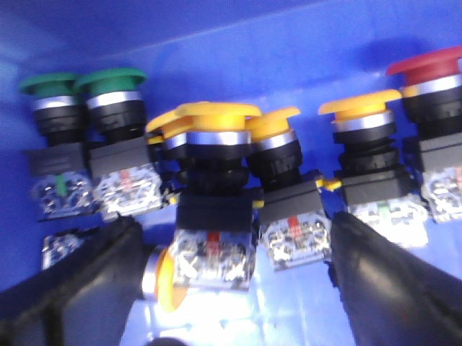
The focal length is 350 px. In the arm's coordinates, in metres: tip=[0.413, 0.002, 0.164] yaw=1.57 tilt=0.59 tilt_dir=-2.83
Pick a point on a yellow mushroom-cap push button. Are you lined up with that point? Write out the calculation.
Yellow mushroom-cap push button: at (213, 126)
Spot straight below the gripper: (243, 252)
Offset right in the picture ≈ -0.012 m
Offset up in the picture ≈ 0.052 m
Picture right, in the arm's axes = (cos(yaw), sin(yaw)) = (cos(1.57), sin(1.57)) = (0.001, 1.000)
Picture up, in the arm's axes = (-sin(yaw), cos(yaw)) = (-1.000, 0.001)
Move = offset right × picture right + offset up × picture up = -0.012 × (0.001, 1.000) + 0.052 × (-1.000, 0.001) = (-0.052, -0.012) m
Goal = tip + move = (0.413, 0.002) + (-0.052, -0.012) = (0.361, -0.010) m
Length of the move = √((-0.052)² + (-0.012)²) = 0.053 m
Lined up (within 0.02 m)? 0.053 ≥ 0.02, so no
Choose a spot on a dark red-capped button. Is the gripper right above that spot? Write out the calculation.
Dark red-capped button: at (429, 68)
Spot straight below the gripper: (243, 252)
Offset right in the picture ≈ 0.080 m
Offset up in the picture ≈ 0.083 m
Picture right, in the arm's axes = (cos(yaw), sin(yaw)) = (cos(1.57), sin(1.57)) = (0.001, 1.000)
Picture up, in the arm's axes = (-sin(yaw), cos(yaw)) = (-1.000, 0.001)
Move = offset right × picture right + offset up × picture up = 0.080 × (0.001, 1.000) + 0.083 × (-1.000, 0.001) = (-0.083, 0.080) m
Goal = tip + move = (0.413, 0.002) + (-0.083, 0.080) = (0.330, 0.082) m
Length of the move = √((-0.083)² + 0.080²) = 0.115 m
Lined up (within 0.02 m)? 0.115 ≥ 0.02, so no
